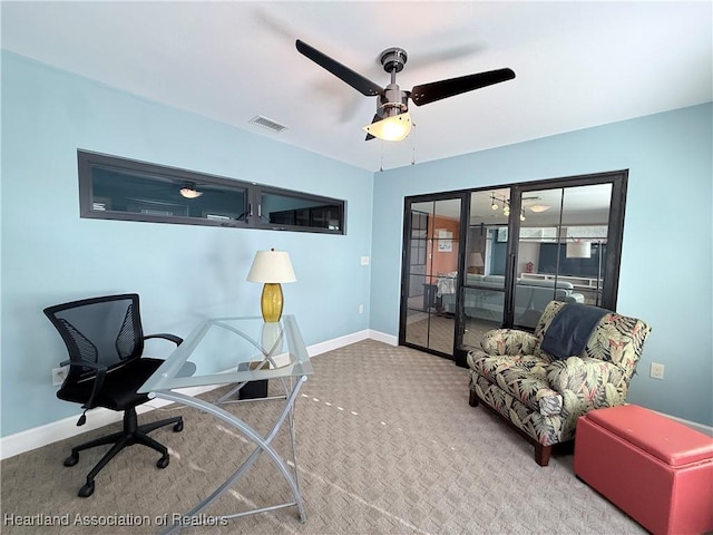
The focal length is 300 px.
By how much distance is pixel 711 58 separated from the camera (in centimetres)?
171

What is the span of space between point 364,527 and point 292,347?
0.97m

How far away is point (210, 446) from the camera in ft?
6.67

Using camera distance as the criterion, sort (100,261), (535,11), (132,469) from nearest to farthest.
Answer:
(535,11) < (132,469) < (100,261)

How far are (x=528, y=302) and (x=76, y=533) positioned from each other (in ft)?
12.2

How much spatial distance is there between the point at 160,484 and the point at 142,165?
2.23m

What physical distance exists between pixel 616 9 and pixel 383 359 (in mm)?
3415

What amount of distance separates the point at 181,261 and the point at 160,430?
52.0 inches

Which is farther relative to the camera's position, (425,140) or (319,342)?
(319,342)

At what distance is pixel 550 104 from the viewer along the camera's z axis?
7.47ft

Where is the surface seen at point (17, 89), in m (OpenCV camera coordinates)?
(-2.11, -1.10, 1.83)

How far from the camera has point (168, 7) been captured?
56.8 inches

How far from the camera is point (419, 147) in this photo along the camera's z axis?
10.7 ft

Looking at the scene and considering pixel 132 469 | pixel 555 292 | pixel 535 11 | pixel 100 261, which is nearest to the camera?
pixel 535 11

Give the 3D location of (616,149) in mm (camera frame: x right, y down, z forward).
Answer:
(2242, -1013, 2545)

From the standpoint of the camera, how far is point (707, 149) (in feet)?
7.18

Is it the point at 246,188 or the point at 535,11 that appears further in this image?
the point at 246,188

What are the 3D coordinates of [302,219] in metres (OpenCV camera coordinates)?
(-0.65, -0.58, 3.54)

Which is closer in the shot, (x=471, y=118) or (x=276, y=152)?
(x=471, y=118)

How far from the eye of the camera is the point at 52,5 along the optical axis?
1.45 meters

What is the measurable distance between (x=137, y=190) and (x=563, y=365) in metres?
3.40

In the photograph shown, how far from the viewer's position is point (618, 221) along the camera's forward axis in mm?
2570

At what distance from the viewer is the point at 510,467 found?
73.9 inches
